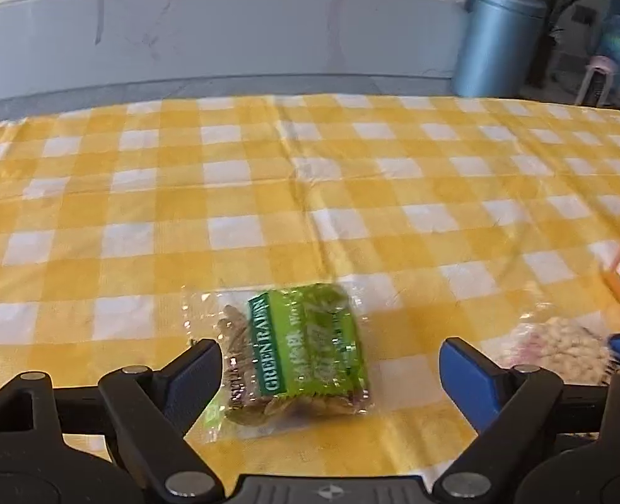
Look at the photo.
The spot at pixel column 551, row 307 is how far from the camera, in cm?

around 24.5 cm

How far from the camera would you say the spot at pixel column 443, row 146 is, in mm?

around 361 mm

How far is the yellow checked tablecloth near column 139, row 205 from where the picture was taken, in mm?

around 269 mm

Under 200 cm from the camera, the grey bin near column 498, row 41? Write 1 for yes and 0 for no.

1

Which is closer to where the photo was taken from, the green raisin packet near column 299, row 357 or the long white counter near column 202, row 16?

the green raisin packet

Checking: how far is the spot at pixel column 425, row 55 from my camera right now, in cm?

around 145.0 cm

